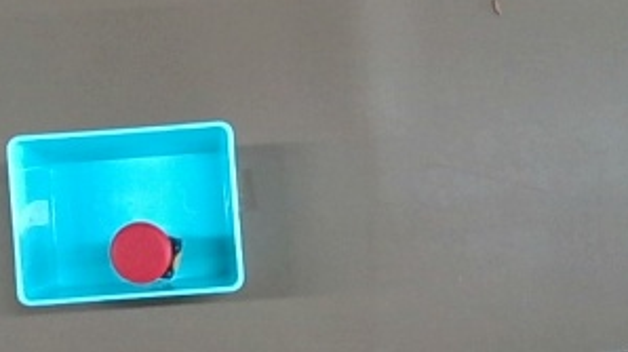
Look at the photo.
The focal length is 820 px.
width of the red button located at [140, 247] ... 3.9 centimeters.
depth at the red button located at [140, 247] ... 50.9 centimeters.
